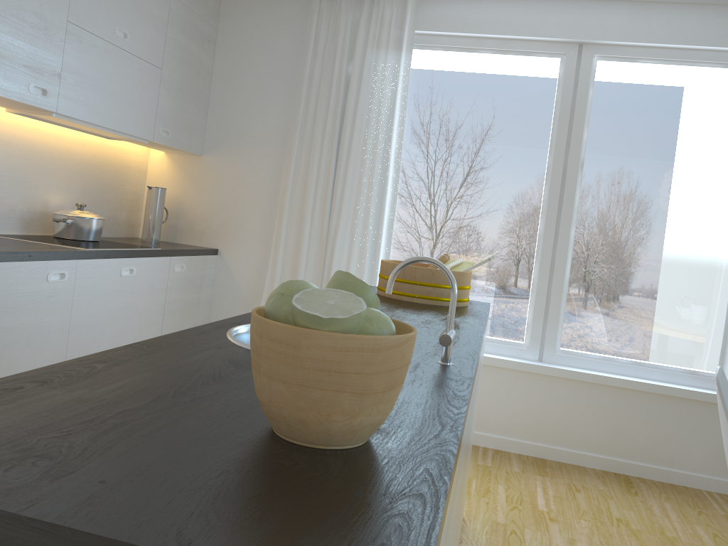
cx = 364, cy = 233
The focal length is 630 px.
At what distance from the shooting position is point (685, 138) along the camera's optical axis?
364 cm

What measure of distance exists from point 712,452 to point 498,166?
2.01 meters

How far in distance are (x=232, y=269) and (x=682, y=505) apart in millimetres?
2903

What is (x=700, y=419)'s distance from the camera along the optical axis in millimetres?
3512

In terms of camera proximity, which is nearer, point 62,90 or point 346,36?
point 62,90

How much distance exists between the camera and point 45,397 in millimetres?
781

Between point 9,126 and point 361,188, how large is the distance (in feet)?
6.24

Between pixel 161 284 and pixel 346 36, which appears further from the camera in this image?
pixel 346 36

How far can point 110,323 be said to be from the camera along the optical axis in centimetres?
309

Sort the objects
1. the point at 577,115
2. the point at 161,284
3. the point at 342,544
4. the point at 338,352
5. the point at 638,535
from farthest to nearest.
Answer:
the point at 577,115 → the point at 161,284 → the point at 638,535 → the point at 338,352 → the point at 342,544

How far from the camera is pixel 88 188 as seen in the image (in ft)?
12.2

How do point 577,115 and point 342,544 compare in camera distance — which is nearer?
point 342,544

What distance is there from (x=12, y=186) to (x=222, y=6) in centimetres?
184

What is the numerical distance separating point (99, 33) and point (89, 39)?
8cm

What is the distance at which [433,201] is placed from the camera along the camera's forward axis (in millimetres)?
3953

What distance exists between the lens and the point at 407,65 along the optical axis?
389cm

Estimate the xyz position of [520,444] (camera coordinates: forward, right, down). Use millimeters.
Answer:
(3711, 925, 1247)

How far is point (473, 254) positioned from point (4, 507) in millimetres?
3525

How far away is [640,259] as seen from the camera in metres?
3.68

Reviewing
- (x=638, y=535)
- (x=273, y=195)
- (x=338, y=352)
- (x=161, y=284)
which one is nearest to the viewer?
(x=338, y=352)

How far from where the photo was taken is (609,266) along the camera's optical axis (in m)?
3.72

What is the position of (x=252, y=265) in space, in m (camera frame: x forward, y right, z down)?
(4.11, -0.73, 0.21)

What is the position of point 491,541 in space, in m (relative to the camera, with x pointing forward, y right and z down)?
(2.58, 0.52, 1.26)
